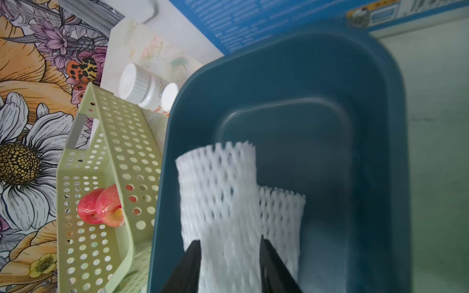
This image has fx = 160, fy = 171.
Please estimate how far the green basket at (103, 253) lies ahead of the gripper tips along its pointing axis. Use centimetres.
12.0 centimetres

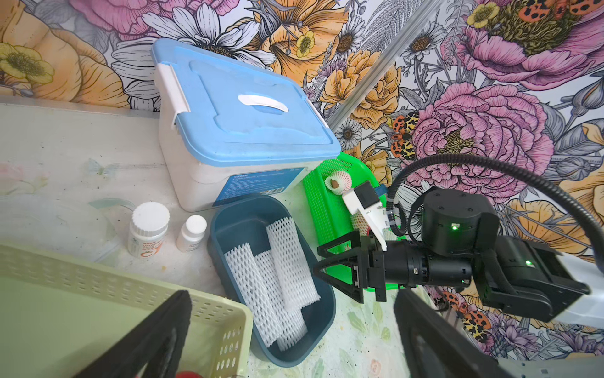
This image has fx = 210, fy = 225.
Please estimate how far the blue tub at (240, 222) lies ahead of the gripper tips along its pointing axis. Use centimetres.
29.0 centimetres

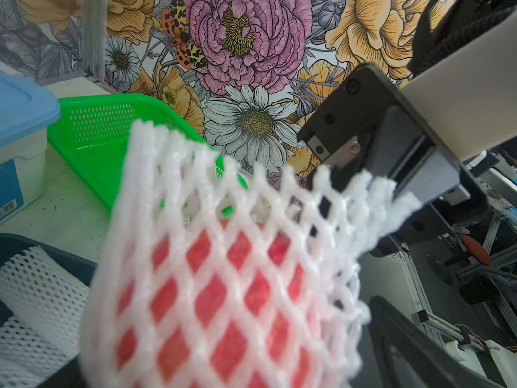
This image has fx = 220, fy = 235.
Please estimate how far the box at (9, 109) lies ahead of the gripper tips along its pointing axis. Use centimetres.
21.1 centimetres

